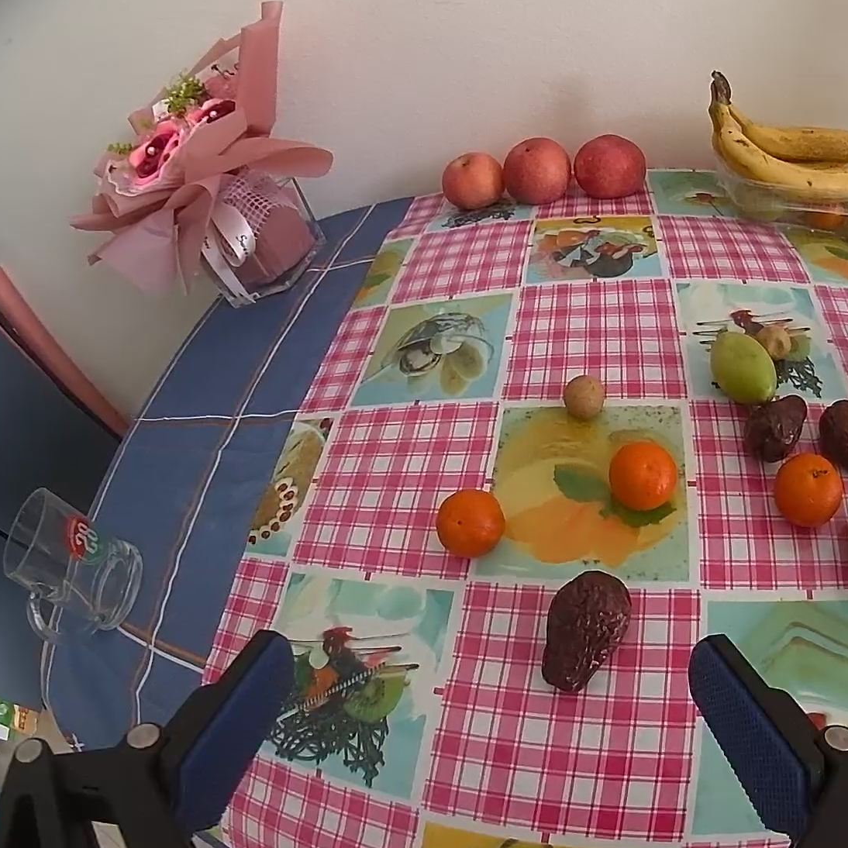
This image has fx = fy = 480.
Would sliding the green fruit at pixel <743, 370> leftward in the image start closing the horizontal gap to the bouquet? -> yes
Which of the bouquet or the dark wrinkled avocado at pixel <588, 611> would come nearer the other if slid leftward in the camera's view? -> the dark wrinkled avocado
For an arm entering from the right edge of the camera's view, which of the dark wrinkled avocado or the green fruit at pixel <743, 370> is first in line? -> the green fruit
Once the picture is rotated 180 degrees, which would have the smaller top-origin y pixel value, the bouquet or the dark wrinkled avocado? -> the dark wrinkled avocado
